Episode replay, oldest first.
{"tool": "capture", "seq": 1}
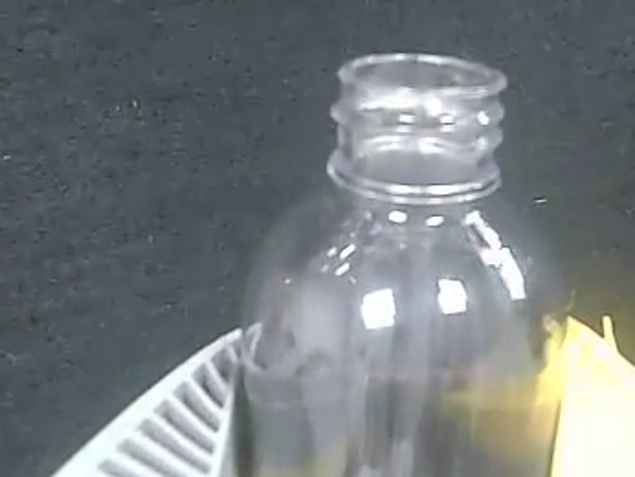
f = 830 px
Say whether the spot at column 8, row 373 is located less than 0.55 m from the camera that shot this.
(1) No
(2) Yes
2
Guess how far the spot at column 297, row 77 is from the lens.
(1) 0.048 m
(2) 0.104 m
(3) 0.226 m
3
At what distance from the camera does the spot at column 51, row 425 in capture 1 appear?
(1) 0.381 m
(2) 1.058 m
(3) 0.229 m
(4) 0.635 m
3
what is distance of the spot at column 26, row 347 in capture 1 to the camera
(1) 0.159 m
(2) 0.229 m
2
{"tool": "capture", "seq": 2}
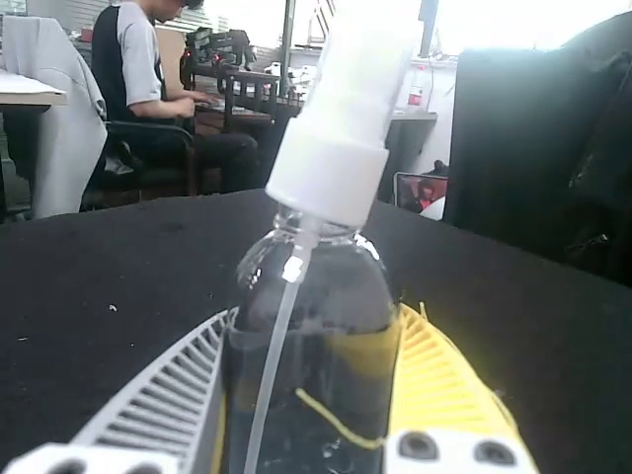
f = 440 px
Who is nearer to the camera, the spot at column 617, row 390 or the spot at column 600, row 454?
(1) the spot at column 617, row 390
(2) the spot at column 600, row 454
2
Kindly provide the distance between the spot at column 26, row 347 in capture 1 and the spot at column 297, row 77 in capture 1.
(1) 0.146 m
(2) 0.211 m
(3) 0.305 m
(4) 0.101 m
4
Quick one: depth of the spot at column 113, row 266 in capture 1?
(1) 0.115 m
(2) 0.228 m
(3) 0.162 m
2
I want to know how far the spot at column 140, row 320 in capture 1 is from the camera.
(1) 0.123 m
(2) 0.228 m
2
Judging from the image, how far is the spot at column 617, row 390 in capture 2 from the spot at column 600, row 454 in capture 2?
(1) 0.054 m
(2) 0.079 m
2
